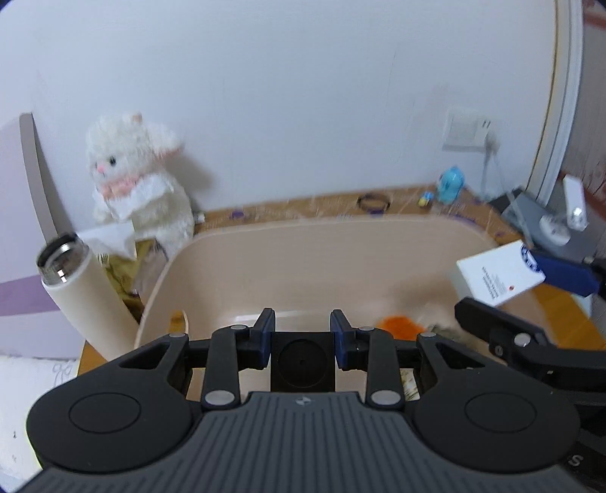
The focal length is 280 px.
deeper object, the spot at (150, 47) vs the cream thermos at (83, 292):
the spot at (150, 47)
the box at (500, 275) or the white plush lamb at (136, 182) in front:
the box
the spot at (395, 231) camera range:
26.5cm
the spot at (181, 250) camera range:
23.1cm
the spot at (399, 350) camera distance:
9.2cm
